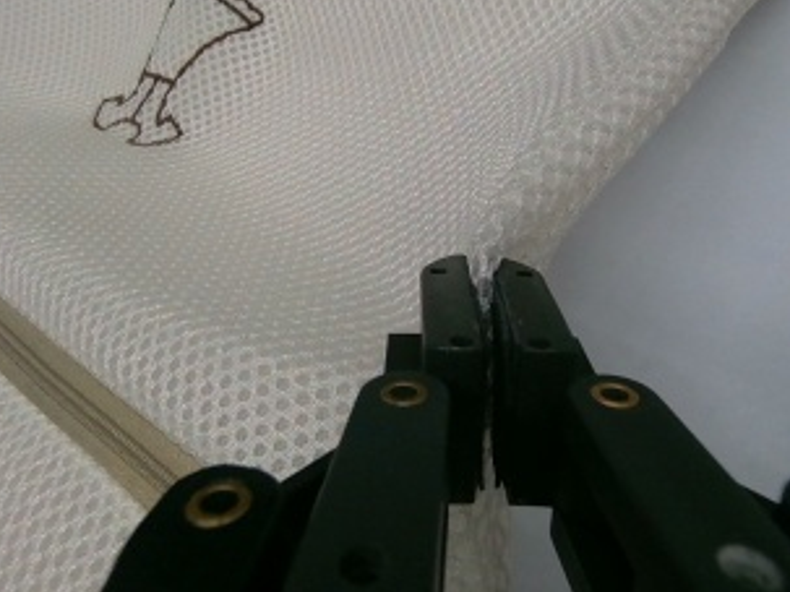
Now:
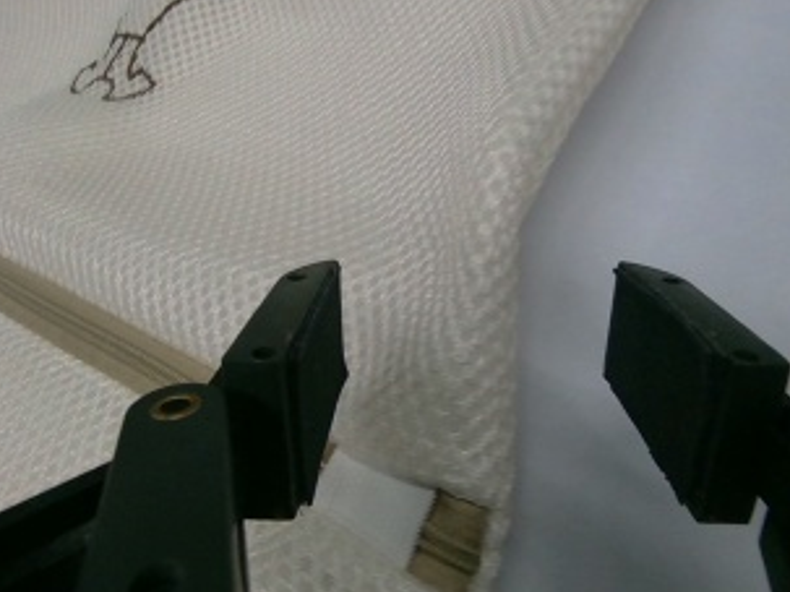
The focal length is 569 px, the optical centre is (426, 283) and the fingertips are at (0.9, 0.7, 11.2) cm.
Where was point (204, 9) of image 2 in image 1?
[236, 53]
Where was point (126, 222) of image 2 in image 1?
[141, 282]
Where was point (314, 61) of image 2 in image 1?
[341, 122]
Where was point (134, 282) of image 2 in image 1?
[140, 355]
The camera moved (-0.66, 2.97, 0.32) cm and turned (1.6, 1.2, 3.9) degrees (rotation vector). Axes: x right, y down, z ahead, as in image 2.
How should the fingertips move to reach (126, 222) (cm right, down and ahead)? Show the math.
Same point in image 1: (141, 282)
Lens distortion: small
Corrected for the turn = (141, 282) rotated by (-1.6, -1.2, -3.9) degrees = (127, 318)
Parallax in y = 318 - 222 = 96 px
Pixels from centre = 318 - 283 = 35 px
Depth = (focal length * move down - pixels from centre * move ahead) / parallax = (569 * 2.97 - 35 * 0.32) / 96 = (1689.93 - 11.2) / 96 = 1678.73 / 96 = 17.5 cm
Right of the camera = (x - centre x) * depth / focal length = (126 - 426) * 17.5 / 569 = -9.2 cm
Down from the camera = (y - centre y) * depth / focal length = (222 - 283) * 17.5 / 569 = -1.9 cm
Offset = (right, down, depth) - fingertips = (-9.2, -1.9, 17.5) - (0.9, 0.7, 11.2) = (-10.1, -2.6, 6.3) cm
Is that point where the fingertips would close? no
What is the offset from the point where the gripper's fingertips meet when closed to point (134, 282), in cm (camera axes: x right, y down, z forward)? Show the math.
Same point in image 1: (140, 355)
Lens distortion: small
Corrected for the turn = (140, 355) rotated by (-1.6, -1.2, -3.9) degrees = (130, 392)
Parallax in y = 392 - 282 = 110 px
Pixels from centre = 392 - 283 = 109 px
Depth = (focal length * move down - pixels from centre * move ahead) / parallax = (569 * 2.97 - 109 * 0.32) / 110 = (1689.93 - 34.88) / 110 = 1655.05 / 110 = 15.0 cm
Right of the camera = (x - centre x) * depth / focal length = (134 - 426) * 15.0 / 569 = -7.7 cm
Down from the camera = (y - centre y) * depth / focal length = (282 - 283) * 15.0 / 569 = 0.0 cm
Offset = (right, down, depth) - fingertips = (-7.7, 0.0, 15.0) - (0.9, 0.7, 11.2) = (-8.6, -0.7, 3.8) cm
Is that point where the fingertips would close? no
